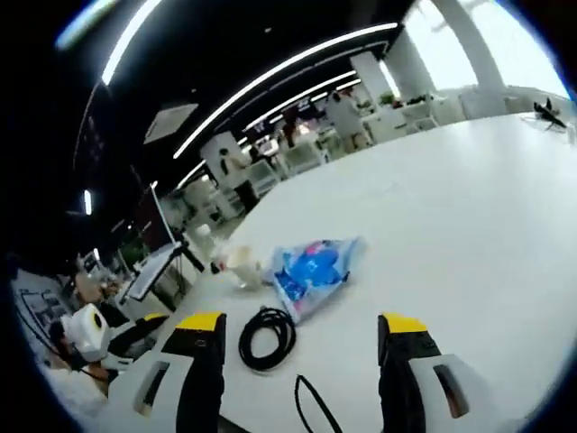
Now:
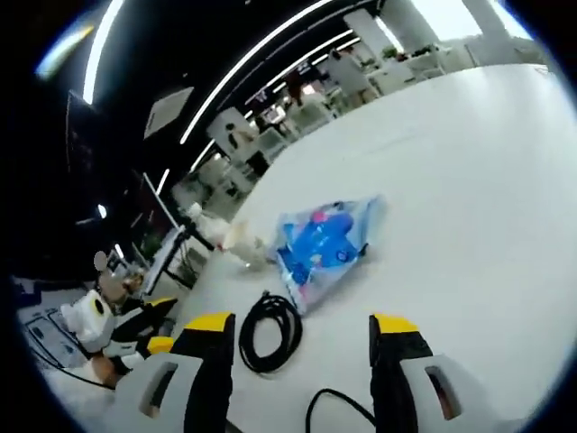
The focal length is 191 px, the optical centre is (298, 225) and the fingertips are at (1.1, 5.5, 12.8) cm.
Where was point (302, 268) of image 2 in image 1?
[298, 287]
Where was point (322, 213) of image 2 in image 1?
[314, 247]
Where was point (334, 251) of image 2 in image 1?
[322, 276]
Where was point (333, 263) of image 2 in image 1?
[322, 285]
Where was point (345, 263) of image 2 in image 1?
[332, 285]
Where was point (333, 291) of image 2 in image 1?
[323, 305]
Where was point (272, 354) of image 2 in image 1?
[269, 355]
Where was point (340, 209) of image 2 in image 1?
[328, 246]
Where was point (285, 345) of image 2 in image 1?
[282, 348]
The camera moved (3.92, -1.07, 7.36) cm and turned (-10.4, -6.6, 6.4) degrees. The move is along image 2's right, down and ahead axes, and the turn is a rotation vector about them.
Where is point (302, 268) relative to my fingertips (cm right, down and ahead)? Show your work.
Match in image 1: (298, 287)
Lens distortion: small
With the camera's turn undone = (298, 287) rotated by (10.4, 6.6, -6.4) degrees = (324, 249)
Disparity in x = 324 - 302 = 22 px
Pixels from centre = 324 - 298 = 26 px
Depth = (focal length × move right - pixels from centre × move ahead) / disparity = (191 × 3.92 - 26 × 7.36) / 22 = (748.72 - 191.36) / 22 = 557.36 / 22 = 25.3 cm
Right of the camera = (x - centre x) × depth / focal length = (302 - 298) × 25.3 / 191 = 0.5 cm
Down from the camera = (y - centre y) × depth / focal length = (268 - 225) × 25.3 / 191 = 5.7 cm
From the fingertips = (right, down, depth) - fingertips = (0.5, 5.7, 25.3) - (1.1, 5.5, 12.8) = (-0.6, 0.2, 12.5) cm
Between the fingers? no
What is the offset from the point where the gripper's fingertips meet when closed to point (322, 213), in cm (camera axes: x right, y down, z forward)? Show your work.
Match in image 1: (314, 247)
Lens distortion: small
With the camera's turn undone = (314, 247) rotated by (10.4, 6.6, -6.4) degrees = (337, 209)
Disparity in x = 337 - 322 = 15 px
Pixels from centre = 337 - 298 = 39 px
Depth = (focal length × move right - pixels from centre × move ahead) / disparity = (191 × 3.92 - 39 × 7.36) / 15 = (748.72 - 287.04) / 15 = 461.68 / 15 = 30.8 cm
Right of the camera = (x - centre x) × depth / focal length = (322 - 298) × 30.8 / 191 = 3.9 cm
Down from the camera = (y - centre y) × depth / focal length = (213 - 225) × 30.8 / 191 = -1.9 cm
From the fingertips = (right, down, depth) - fingertips = (3.9, -1.9, 30.8) - (1.1, 5.5, 12.8) = (2.8, -7.4, 18.0) cm
Between the fingers? no
